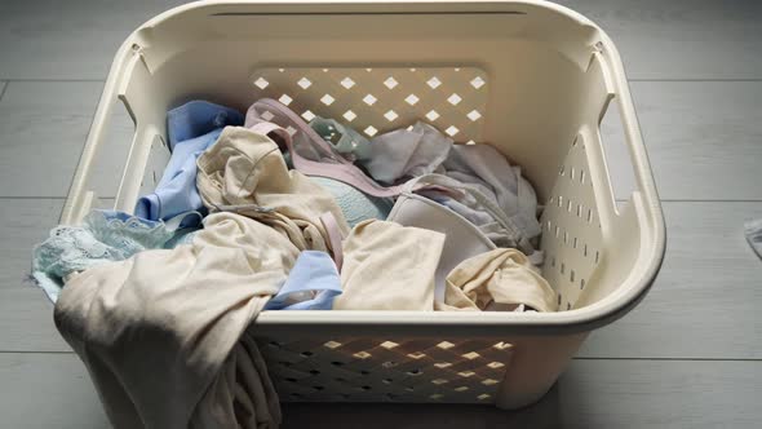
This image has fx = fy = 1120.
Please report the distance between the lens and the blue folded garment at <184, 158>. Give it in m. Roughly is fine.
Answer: Roughly 1.13 meters
